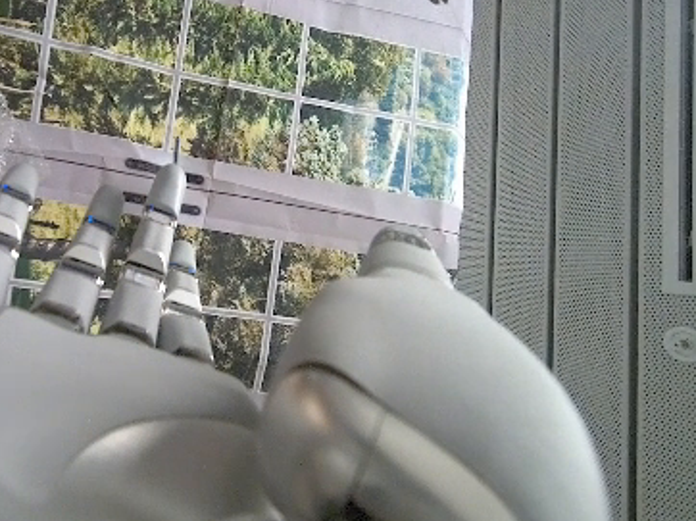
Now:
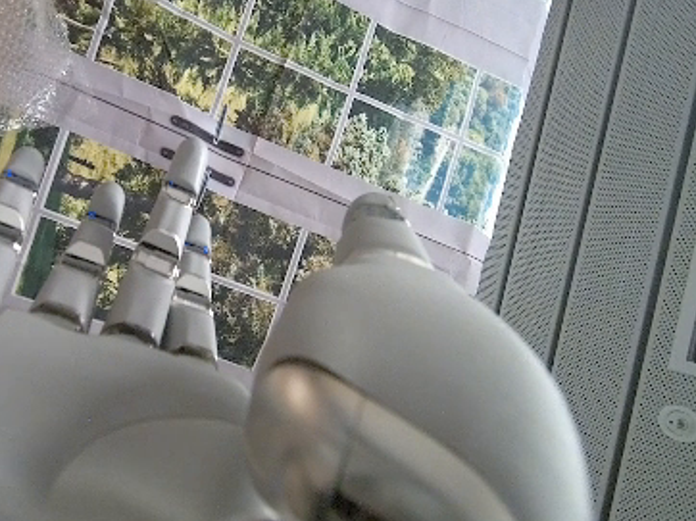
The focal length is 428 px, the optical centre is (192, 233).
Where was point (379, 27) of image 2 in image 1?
[313, 30]
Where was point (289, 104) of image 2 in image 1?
[239, 123]
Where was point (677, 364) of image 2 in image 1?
[671, 285]
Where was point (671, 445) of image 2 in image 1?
[681, 367]
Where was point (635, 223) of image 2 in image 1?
[603, 166]
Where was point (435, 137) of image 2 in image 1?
[387, 123]
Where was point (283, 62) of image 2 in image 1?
[226, 83]
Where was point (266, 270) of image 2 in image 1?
[247, 289]
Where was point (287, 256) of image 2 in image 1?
[265, 271]
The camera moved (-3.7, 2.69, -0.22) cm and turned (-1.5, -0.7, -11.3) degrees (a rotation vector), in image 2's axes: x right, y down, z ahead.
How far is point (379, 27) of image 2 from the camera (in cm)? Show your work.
Match in image 1: (313, 30)
Lens distortion: small, but non-square pixels can throw off triangulation
Depth by eye ≈ 68.0 cm
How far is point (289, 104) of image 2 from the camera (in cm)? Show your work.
Match in image 1: (239, 123)
Lens distortion: small, but non-square pixels can throw off triangulation
Depth by eye ≈ 66.5 cm
